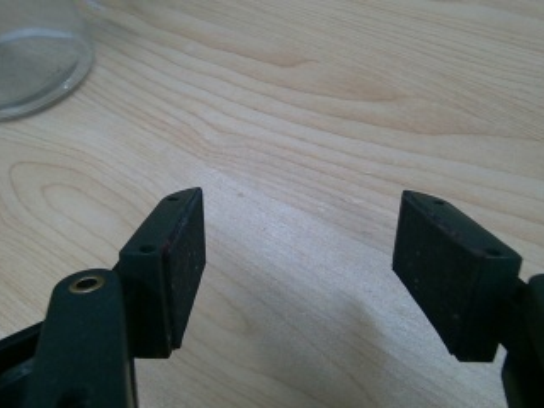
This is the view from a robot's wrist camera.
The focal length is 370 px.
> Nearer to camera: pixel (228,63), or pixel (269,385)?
The nearer one is pixel (269,385).
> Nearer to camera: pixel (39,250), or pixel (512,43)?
The nearer one is pixel (39,250).
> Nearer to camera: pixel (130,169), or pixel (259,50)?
The nearer one is pixel (130,169).
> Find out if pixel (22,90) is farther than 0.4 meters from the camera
No.
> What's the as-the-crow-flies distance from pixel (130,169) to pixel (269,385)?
I get 0.101 meters.
